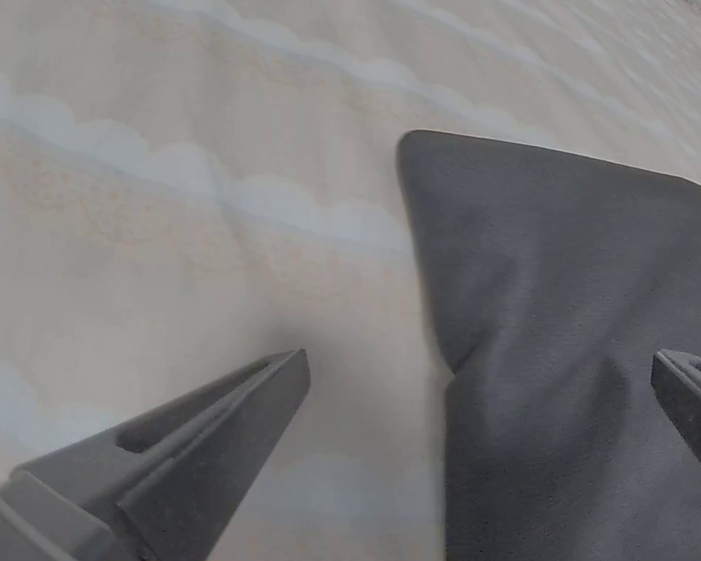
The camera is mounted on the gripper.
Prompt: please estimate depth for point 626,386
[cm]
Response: 9.7 centimeters.

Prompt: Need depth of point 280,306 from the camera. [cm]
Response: 10.8 centimeters.

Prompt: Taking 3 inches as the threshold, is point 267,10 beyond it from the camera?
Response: Yes.

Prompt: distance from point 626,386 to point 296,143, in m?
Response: 0.135 meters.

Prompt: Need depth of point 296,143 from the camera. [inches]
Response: 4.9 inches.

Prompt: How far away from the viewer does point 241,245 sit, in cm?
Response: 11.0 centimeters.

